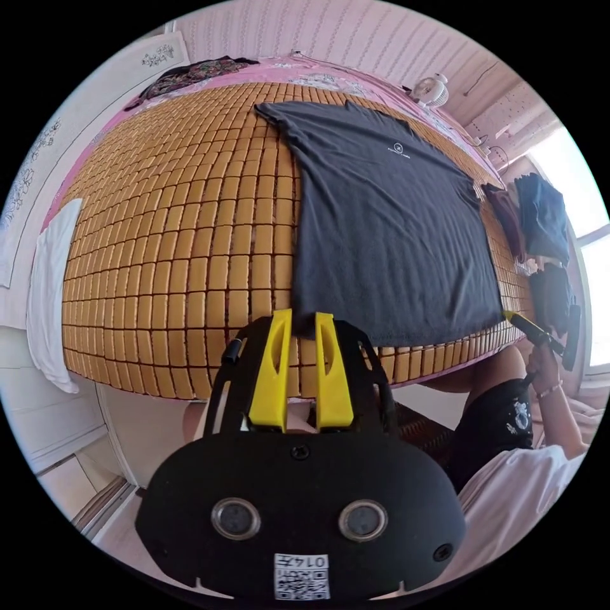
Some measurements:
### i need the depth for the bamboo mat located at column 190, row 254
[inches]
~7.6 inches

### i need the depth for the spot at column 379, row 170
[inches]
~10.6 inches

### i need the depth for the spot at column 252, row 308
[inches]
~7.7 inches

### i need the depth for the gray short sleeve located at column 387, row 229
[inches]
~9.7 inches

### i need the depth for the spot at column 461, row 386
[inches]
~17.3 inches

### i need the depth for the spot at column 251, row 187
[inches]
~8.4 inches

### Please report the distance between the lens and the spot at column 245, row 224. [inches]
~8.2 inches

